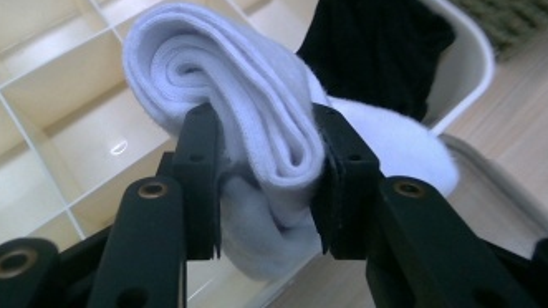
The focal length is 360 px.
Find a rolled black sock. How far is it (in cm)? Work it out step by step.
Position in the image: (376, 35)
Opposite edges: (314, 14), (437, 60)
Apparent size = sqrt((437 - 314)^2 + (60 - 14)^2) = 131 px
Real size ≈ 5.5 cm
Distance from the camera = focal length * real size / apparent size = 360 * 5.5 / 131 = 15.1 cm
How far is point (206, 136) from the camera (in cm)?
8.4
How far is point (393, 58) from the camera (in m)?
0.15
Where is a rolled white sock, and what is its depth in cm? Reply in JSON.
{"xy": [240, 110], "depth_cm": 9.0}
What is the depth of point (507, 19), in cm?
21.7
